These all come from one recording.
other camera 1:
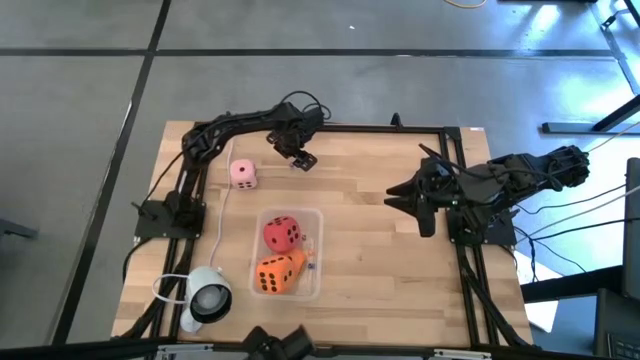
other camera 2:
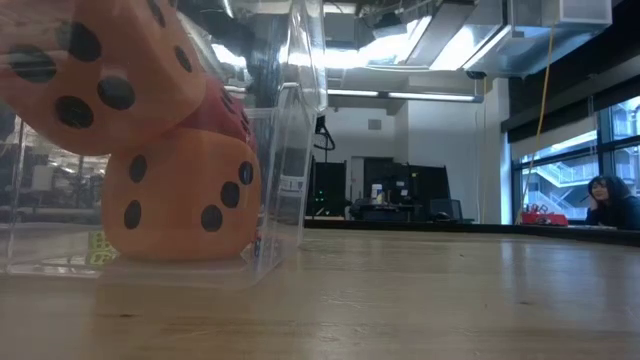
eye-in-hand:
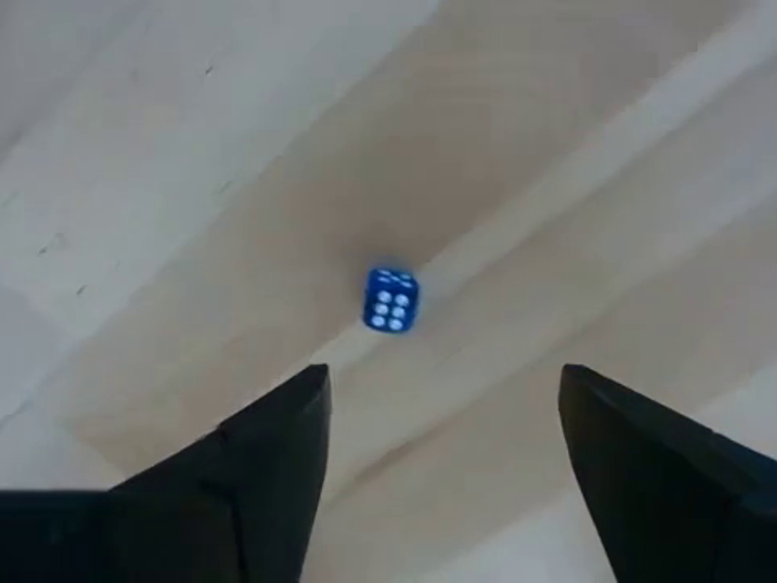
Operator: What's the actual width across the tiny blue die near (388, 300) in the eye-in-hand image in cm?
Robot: 1.4cm.
